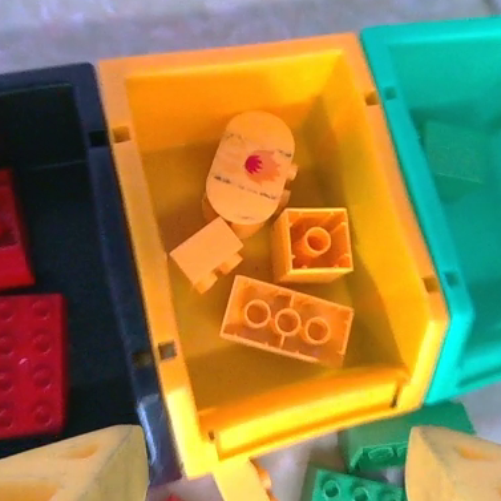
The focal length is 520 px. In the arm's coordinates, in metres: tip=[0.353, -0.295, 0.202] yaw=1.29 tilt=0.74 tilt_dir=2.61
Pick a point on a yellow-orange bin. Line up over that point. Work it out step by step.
Yellow-orange bin: pixel (241, 403)
Where the gripper would land: (201, 380)
Error right in the image ~ 0.017 m
Error up in the image ~ -0.010 m
Image right, in the arm's axes = (cos(yaw), sin(yaw)) = (cos(1.29), sin(1.29)) = (0.277, 0.961)
Image up, in the arm's axes = (-sin(yaw), cos(yaw)) = (-0.961, 0.277)
Move = error right * image right + error up * image up = 0.017 * (0.277, 0.961) + (-0.010) * (-0.961, 0.277) = (0.014, 0.014) m
Target = tip + move = (0.353, -0.295) + (0.014, 0.014) = (0.367, -0.281) m
Distance to move = sqrt(0.014**2 + 0.014**2) = 0.01980 m
Already lined up (within 0.02 m)? 0.01980 < 0.02, so yes
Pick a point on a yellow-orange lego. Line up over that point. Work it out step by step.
Yellow-orange lego: pixel (267, 316)
Where the gripper would land: (201, 380)
Error right in the image ~ 0.030 m
Error up in the image ~ 0.032 m
Image right, in the arm's axes = (cos(yaw), sin(yaw)) = (cos(1.29), sin(1.29)) = (0.277, 0.961)
Image up, in the arm's axes = (-sin(yaw), cos(yaw)) = (-0.961, 0.277)
Move = error right * image right + error up * image up = 0.030 * (0.277, 0.961) + 0.032 * (-0.961, 0.277) = (-0.022, 0.038) m
Target = tip + move = (0.353, -0.295) + (-0.022, 0.038) = (0.331, -0.257) m
Distance to move = sqrt((-0.022)**2 + 0.038**2) = 0.044 m
Already lined up (within 0.02 m)? 0.044 >= 0.02, so no
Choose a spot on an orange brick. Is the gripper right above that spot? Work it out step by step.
Orange brick: pixel (209, 255)
Where the gripper would land: (201, 380)
Error right in the image ~ 0.000 m
Error up in the image ~ 0.059 m
Image right, in the arm's axes = (cos(yaw), sin(yaw)) = (cos(1.29), sin(1.29)) = (0.277, 0.961)
Image up, in the arm's axes = (-sin(yaw), cos(yaw)) = (-0.961, 0.277)
Move = error right * image right + error up * image up = 0.000 * (0.277, 0.961) + 0.059 * (-0.961, 0.277) = (-0.057, 0.016) m
Target = tip + move = (0.353, -0.295) + (-0.057, 0.016) = (0.296, -0.279) m
Distance to move = sqrt((-0.057)**2 + 0.016**2) = 0.059 m
Lined up (within 0.02 m)? 0.059 >= 0.02, so no
